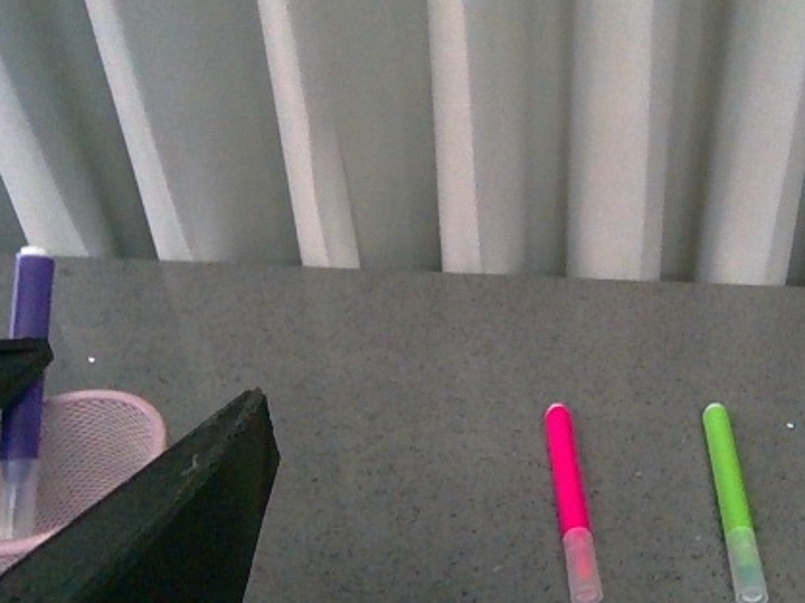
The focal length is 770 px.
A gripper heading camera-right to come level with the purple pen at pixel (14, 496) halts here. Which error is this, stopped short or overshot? Overshot.
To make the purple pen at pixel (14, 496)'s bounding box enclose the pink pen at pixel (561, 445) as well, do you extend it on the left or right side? Right.
